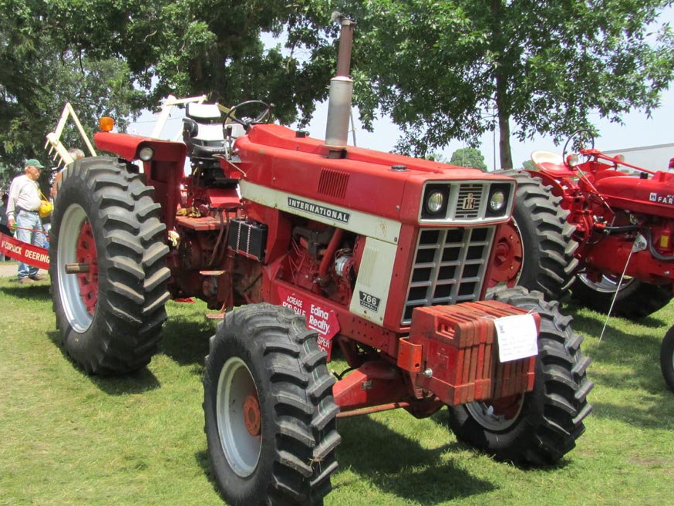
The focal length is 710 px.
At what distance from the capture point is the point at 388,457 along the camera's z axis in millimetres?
4174

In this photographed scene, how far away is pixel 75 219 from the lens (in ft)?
18.8

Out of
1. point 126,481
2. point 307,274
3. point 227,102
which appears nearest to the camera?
point 126,481

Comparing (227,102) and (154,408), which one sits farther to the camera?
(227,102)

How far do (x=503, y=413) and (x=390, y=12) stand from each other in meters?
7.49

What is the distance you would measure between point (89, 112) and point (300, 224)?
2619cm

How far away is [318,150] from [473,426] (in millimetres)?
1912

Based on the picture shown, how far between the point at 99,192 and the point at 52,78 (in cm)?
2494

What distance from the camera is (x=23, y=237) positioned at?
28.4ft

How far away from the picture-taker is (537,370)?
385 centimetres

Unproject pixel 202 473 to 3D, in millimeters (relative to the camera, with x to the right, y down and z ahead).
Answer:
(-732, 1202, 3877)

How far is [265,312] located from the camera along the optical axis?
3614mm

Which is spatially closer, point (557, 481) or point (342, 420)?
point (557, 481)

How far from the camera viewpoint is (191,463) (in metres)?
3.99

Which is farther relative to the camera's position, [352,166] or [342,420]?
[342,420]

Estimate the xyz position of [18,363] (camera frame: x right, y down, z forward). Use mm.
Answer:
(-2460, 854, 5513)

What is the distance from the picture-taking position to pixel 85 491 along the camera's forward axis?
360 centimetres

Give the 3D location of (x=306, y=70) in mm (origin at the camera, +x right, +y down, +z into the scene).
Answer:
(-733, -4390, 17255)

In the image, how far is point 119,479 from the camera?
3766 millimetres

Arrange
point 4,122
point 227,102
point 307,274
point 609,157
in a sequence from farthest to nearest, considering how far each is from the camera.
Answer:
point 4,122 > point 227,102 > point 609,157 > point 307,274

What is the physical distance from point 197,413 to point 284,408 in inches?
64.3

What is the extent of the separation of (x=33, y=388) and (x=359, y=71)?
8.07 meters

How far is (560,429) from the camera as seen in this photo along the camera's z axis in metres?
3.86
